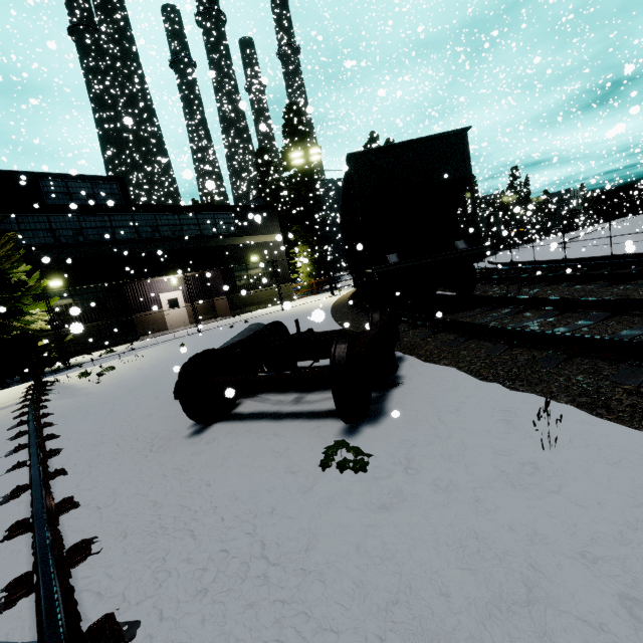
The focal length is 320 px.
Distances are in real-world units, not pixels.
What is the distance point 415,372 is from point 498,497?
105 inches

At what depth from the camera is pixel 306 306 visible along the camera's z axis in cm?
1919

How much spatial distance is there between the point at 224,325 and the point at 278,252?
34.9ft

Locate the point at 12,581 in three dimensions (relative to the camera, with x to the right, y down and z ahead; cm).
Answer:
(-196, 164, 204)

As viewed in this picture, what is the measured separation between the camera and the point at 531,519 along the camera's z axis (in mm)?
1921

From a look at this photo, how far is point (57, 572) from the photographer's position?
2002 millimetres

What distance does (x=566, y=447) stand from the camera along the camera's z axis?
249cm

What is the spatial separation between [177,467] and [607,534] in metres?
3.43

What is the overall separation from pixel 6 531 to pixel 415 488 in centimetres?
329

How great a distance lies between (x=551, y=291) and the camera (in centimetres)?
853

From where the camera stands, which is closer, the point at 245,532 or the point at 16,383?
the point at 245,532

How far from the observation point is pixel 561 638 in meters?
1.34

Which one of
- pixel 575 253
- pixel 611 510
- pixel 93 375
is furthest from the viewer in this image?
pixel 575 253

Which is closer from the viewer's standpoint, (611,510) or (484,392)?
(611,510)

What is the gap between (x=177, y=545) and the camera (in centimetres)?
215

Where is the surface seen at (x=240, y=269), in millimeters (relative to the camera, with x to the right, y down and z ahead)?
(-5943, -3802, 23625)

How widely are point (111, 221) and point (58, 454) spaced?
711 inches

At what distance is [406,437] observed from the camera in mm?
3070

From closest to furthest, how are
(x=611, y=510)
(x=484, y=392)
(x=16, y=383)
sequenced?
(x=611, y=510) → (x=484, y=392) → (x=16, y=383)

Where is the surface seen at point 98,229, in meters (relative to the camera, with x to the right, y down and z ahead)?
(-12.25, -5.06, 17.70)

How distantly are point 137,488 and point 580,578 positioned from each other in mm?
3257

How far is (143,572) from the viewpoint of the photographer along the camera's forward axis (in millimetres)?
1973

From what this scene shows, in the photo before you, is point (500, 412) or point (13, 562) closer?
point (13, 562)
